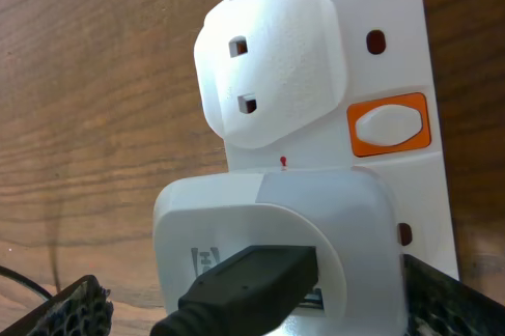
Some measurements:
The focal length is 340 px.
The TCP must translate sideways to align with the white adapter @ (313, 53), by 2.2 centimeters right.
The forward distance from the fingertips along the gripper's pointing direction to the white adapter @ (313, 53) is 3.0 centimeters.
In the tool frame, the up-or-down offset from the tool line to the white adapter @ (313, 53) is 6.2 centimeters up.
